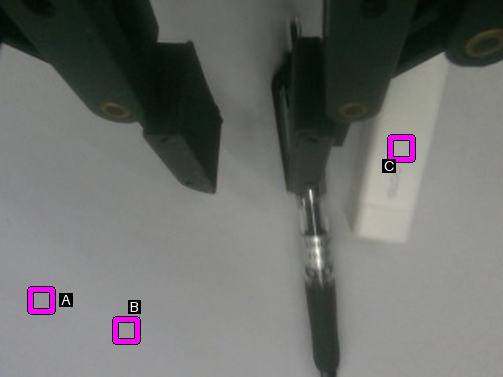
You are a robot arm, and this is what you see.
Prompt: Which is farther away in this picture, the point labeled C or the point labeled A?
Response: the point labeled A

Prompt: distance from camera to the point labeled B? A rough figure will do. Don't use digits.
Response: six inches

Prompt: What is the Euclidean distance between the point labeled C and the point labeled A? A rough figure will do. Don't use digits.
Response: six inches

